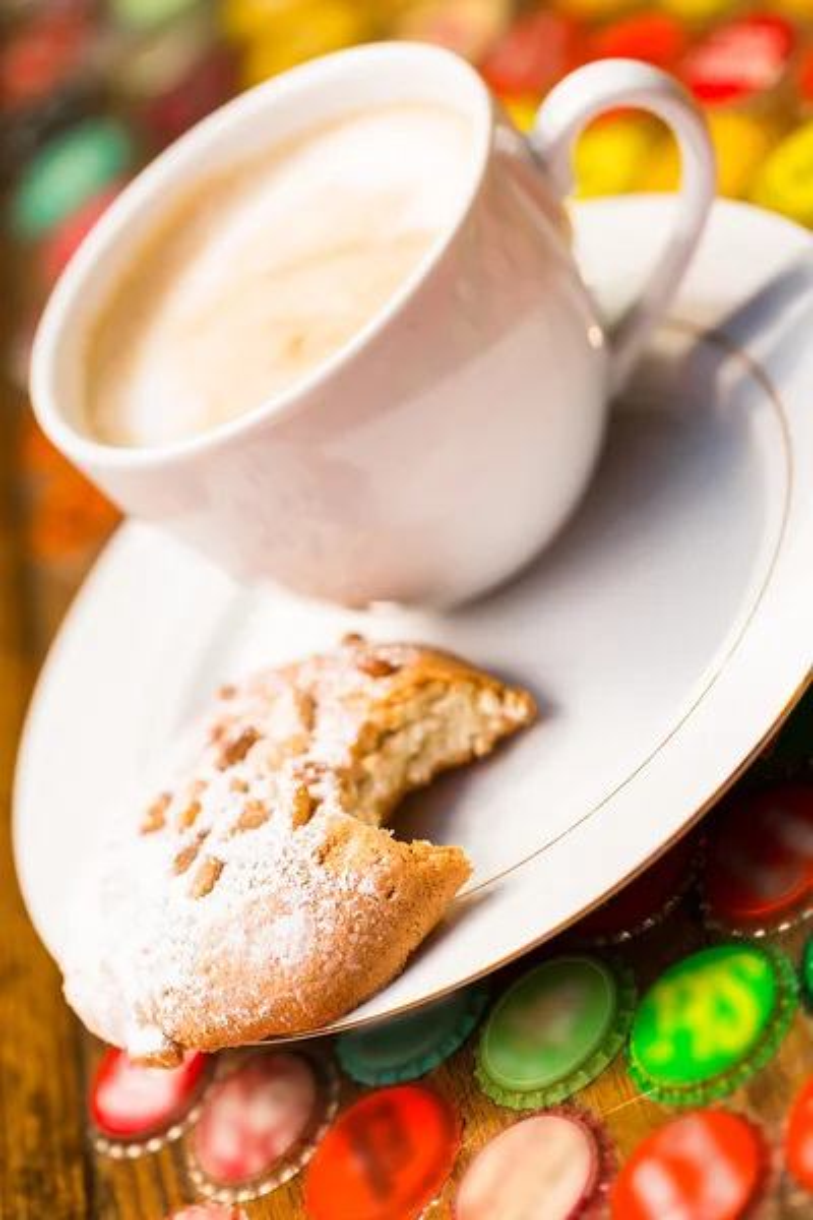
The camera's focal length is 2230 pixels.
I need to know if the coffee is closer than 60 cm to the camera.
Yes.
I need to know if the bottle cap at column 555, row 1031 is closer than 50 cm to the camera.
Yes.
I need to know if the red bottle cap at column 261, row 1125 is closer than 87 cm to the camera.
Yes.
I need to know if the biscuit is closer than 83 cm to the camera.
Yes.
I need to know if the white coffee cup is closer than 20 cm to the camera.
No.
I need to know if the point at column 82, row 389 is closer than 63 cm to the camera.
Yes.
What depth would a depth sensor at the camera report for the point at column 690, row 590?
36.4 cm.
